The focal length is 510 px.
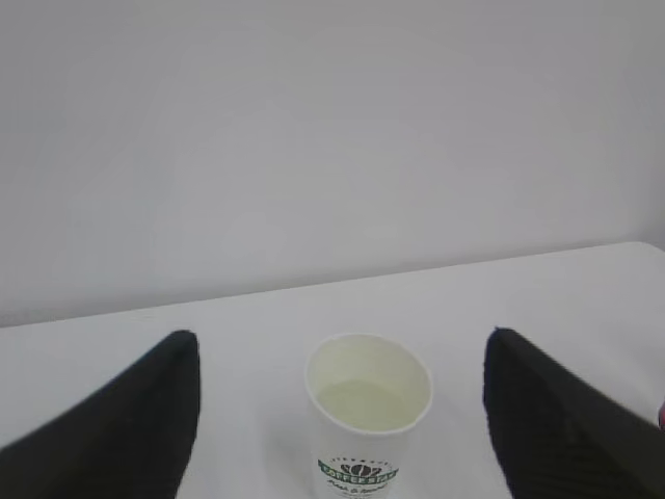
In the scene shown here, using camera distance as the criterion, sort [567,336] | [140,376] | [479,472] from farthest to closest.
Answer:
[567,336] → [479,472] → [140,376]

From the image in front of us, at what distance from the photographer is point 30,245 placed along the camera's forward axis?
0.49m

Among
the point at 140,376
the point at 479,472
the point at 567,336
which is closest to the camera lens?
the point at 140,376

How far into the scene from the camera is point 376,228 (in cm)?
61.5

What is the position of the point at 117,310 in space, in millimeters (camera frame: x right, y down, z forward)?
(-235, 85, 563)

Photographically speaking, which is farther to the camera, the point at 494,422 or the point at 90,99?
the point at 90,99

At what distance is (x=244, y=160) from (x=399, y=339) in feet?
0.80

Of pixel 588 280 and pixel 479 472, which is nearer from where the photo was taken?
pixel 479 472

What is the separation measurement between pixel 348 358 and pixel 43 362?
29.0 cm

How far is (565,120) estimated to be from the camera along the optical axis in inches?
24.16

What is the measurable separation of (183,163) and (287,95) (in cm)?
12.0

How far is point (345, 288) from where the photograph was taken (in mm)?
605

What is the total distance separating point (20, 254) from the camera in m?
0.49

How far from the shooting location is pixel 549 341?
0.55 meters

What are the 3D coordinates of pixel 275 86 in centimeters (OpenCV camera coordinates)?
(-5.3, -13.7, 48.1)

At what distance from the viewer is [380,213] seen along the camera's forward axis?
0.60 meters

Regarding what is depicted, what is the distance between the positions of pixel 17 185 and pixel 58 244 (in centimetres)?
7.0

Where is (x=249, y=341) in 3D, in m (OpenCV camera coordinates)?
(-0.083, 0.109, 0.513)

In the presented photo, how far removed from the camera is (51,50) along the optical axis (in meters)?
0.41

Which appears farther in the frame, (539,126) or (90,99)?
(539,126)

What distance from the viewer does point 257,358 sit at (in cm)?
49.4

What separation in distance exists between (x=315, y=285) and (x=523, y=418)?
51.5cm

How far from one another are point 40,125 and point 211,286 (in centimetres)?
23.9
